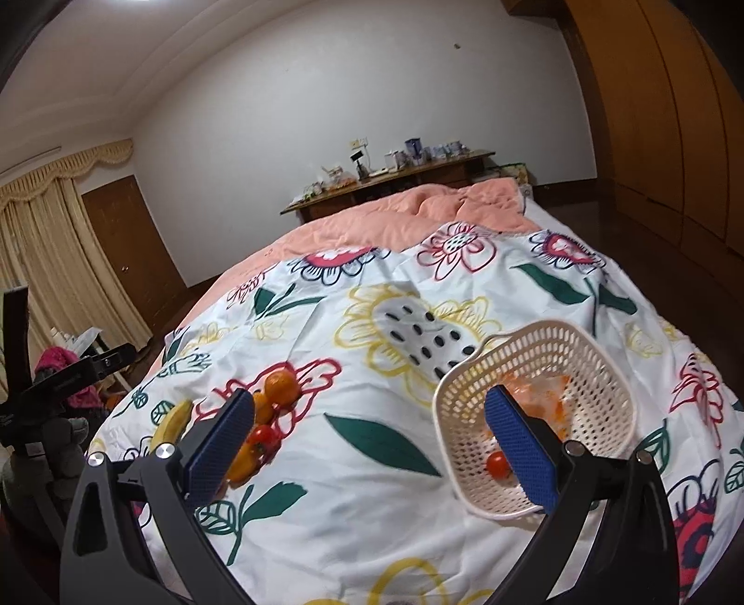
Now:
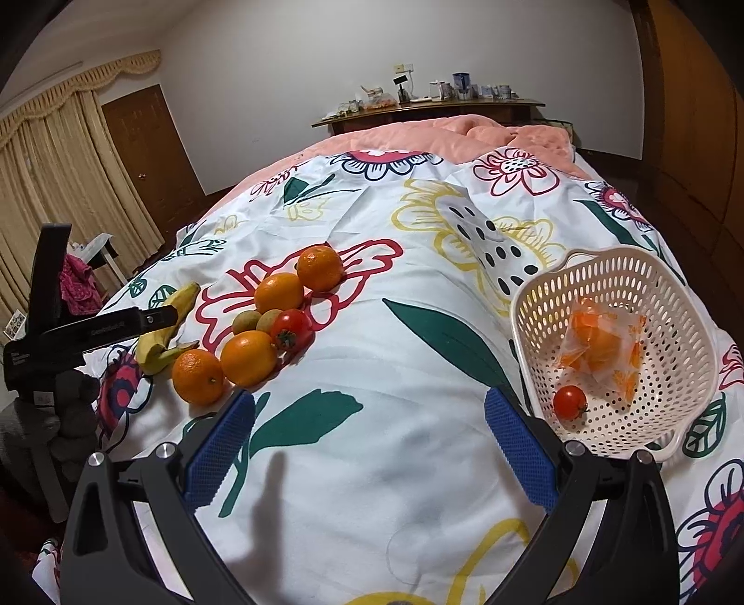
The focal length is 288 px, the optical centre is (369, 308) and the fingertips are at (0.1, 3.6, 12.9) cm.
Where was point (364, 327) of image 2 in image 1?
[311, 436]
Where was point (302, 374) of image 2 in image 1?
[273, 471]
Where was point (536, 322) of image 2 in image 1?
[465, 403]
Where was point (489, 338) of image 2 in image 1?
[410, 430]
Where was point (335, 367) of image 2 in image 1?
[292, 466]
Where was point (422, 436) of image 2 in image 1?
[344, 508]
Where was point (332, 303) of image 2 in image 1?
[292, 416]
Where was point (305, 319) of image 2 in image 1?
[273, 431]
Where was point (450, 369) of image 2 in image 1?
[367, 462]
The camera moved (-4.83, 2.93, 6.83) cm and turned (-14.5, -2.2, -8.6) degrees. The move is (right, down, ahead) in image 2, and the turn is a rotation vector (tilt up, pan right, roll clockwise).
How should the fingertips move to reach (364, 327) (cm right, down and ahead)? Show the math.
Match in image 1: (311, 436)
Lens distortion: too large to triangulate
Depth ≈ 17.3 cm
Right of the camera = (x - centre x) * depth / focal length = (364 - 369) * 17.3 / 288 = -0.3 cm
Down from the camera = (y - centre y) * depth / focal length = (327 - 308) * 17.3 / 288 = 1.1 cm
Offset = (right, down, depth) - fingertips = (-0.3, 1.1, 17.3) - (0.1, 3.6, 12.9) = (-0.4, -2.5, 4.4) cm
Between the fingers? no
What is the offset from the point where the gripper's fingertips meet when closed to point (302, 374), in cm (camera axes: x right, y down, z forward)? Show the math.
Match in image 1: (273, 471)
Lens distortion: too large to triangulate
Depth ≈ 16.1 cm
Right of the camera ≈ -3.9 cm
Down from the camera ≈ 3.9 cm
Offset = (right, down, depth) - fingertips = (-3.9, 3.9, 16.1) - (0.1, 3.6, 12.9) = (-4.0, 0.3, 3.2) cm
Between the fingers? no
